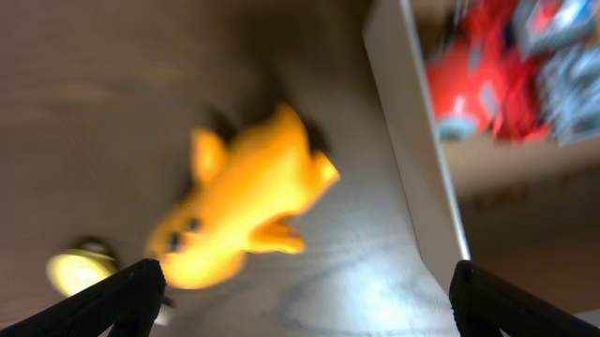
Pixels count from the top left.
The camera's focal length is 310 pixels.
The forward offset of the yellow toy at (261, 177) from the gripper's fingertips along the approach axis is 89 mm.
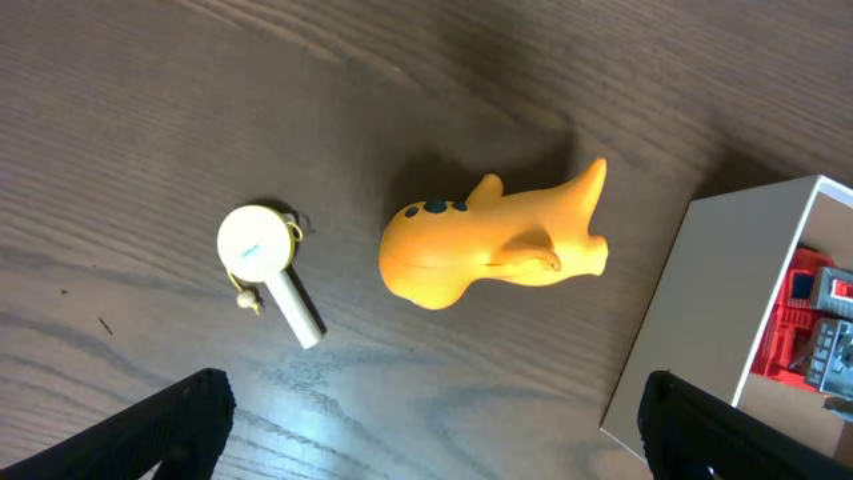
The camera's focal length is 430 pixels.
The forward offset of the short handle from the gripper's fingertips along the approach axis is 172 mm.
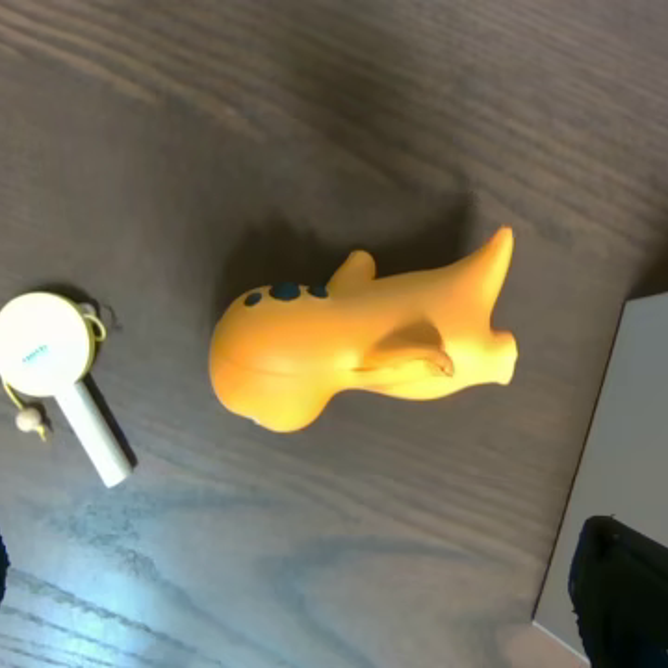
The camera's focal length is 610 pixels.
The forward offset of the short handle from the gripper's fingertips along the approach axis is 178 mm.
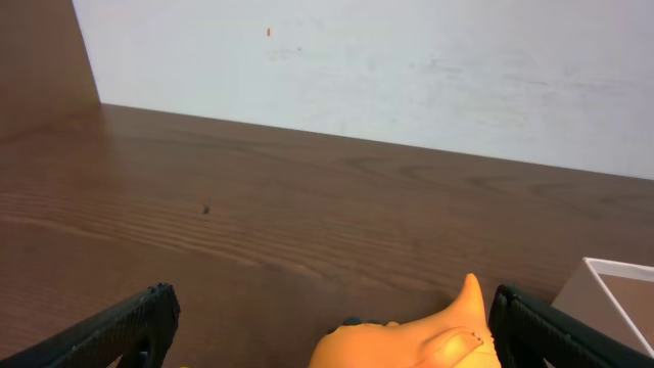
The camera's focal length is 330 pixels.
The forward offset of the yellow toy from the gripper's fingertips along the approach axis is 61 mm.
